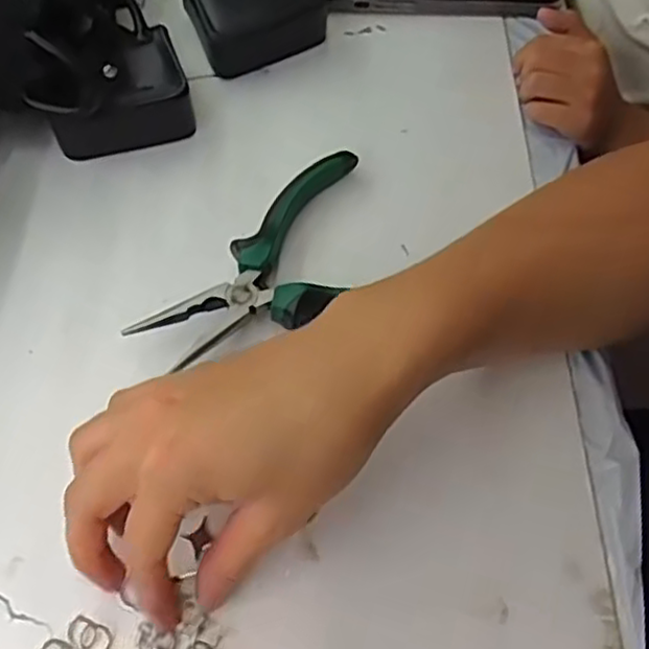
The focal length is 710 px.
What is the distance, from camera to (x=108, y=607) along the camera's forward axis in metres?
0.295

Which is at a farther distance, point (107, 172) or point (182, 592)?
point (107, 172)

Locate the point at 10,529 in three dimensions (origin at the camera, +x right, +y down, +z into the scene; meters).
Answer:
(-0.136, 0.088, 0.307)

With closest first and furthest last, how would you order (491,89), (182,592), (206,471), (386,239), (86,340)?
(206,471), (182,592), (86,340), (386,239), (491,89)

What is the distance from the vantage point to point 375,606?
297 millimetres

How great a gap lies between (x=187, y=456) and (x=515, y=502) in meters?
0.154

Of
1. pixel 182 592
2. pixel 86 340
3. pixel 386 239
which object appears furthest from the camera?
pixel 386 239

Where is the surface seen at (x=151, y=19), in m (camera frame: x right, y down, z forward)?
(-0.113, -0.199, 0.456)

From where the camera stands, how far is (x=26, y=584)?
297 millimetres

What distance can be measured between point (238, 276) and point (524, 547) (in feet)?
0.594

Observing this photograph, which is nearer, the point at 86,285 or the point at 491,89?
the point at 86,285

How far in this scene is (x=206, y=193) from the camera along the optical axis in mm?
388

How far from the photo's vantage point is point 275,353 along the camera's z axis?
265 millimetres

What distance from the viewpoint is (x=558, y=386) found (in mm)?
346

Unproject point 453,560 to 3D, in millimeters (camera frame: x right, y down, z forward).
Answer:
(54, 101, 308)

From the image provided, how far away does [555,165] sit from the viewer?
16.27 inches

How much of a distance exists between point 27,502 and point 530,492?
0.222m

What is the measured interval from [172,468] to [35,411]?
0.392 ft

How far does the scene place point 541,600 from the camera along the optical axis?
301mm

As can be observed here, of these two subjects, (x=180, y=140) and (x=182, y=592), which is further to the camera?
(x=180, y=140)

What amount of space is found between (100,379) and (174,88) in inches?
6.38

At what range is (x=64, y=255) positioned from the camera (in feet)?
1.217

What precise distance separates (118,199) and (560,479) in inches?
10.48
